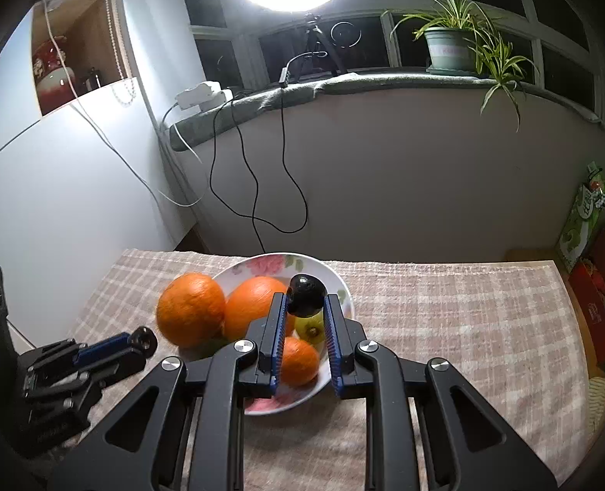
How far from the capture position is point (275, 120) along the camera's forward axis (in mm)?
444

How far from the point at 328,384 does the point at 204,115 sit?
1.923 ft

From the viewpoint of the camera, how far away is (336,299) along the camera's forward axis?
0.386 ft

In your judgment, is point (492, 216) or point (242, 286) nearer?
point (242, 286)

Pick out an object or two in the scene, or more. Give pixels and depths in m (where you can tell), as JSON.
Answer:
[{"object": "yellow-green round fruit", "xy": [310, 328], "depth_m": 0.181}, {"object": "grey windowsill", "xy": [378, 80], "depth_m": 0.348}, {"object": "desk", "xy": [435, 298], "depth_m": 0.218}, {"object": "big round orange", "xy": [190, 309], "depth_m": 0.171}, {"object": "potted spider plant", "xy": [451, 47]}, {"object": "smaller tangerine", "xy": [298, 360], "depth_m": 0.151}]

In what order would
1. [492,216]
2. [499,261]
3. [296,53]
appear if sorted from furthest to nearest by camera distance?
[296,53]
[499,261]
[492,216]

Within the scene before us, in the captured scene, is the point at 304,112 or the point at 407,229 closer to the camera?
the point at 304,112

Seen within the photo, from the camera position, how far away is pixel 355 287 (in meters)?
0.256

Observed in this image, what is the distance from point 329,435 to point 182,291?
0.170 metres

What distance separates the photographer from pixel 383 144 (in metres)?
0.431

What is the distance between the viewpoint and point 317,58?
437 millimetres

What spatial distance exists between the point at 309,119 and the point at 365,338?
1.488ft

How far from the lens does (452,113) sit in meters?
0.341

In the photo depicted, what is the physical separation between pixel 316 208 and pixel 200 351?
0.450 meters

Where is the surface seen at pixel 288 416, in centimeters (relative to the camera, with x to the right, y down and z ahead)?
(-1.1, 14.5, 16.4)

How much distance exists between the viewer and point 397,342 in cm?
19.5

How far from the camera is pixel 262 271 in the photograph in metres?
0.272

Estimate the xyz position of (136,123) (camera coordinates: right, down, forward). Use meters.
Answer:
(-0.445, -0.324, 0.460)
